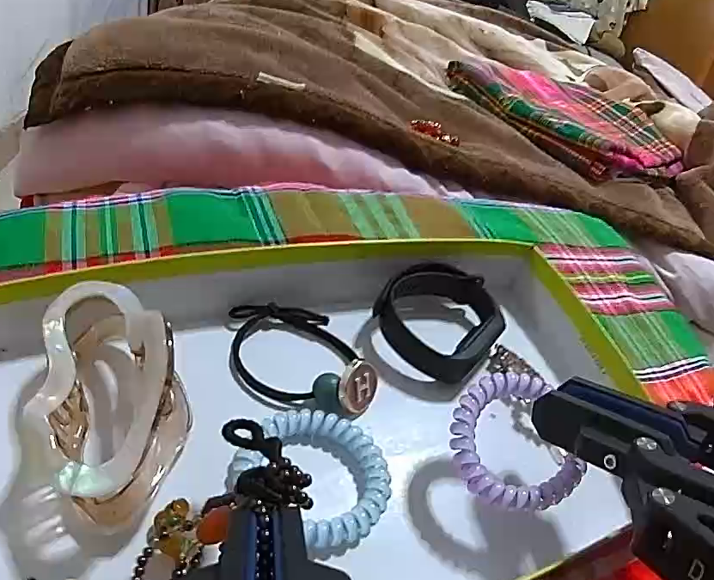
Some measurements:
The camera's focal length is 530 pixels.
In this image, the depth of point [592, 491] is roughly 0.21 m.
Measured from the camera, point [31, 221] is 0.24 m away.
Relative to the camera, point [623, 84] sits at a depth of 1.05 m.
